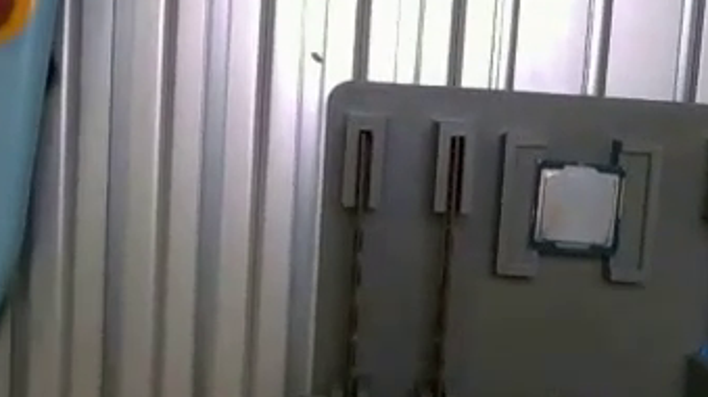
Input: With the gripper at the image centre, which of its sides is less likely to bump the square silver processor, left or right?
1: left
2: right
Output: 1
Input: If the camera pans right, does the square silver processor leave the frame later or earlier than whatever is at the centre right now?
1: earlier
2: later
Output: 2
